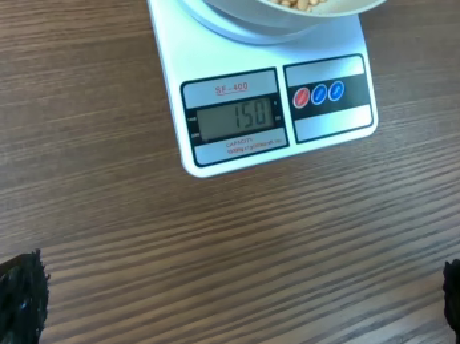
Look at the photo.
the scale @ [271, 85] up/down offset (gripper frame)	Down: 0.03 m
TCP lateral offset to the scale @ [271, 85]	Right: 0.01 m
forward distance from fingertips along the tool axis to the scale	0.21 m
